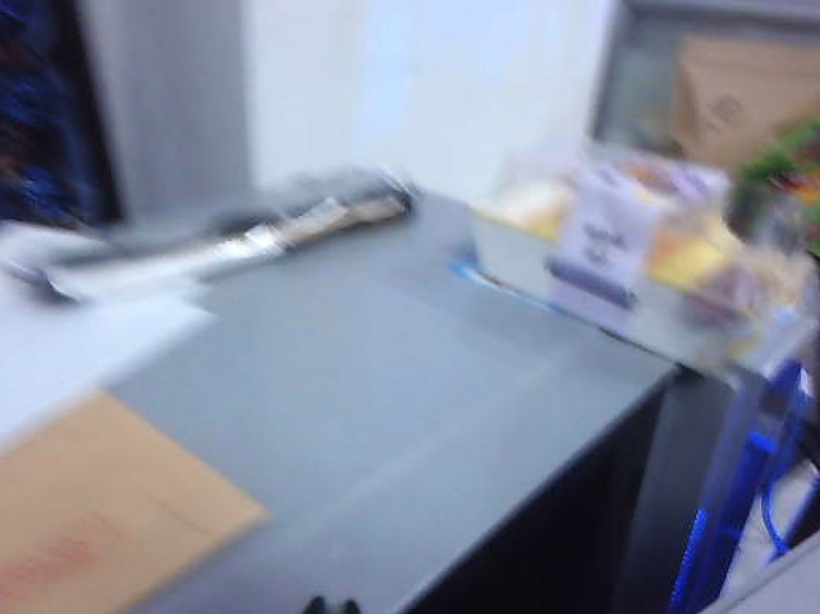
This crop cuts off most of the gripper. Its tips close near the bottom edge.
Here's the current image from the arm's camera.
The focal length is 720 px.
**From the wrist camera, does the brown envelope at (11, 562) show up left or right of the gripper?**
Left.

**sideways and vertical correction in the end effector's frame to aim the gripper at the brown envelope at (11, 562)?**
9.3 centimetres left, 6.7 centimetres down.

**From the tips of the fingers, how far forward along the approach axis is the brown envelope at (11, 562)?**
About 6.8 centimetres.

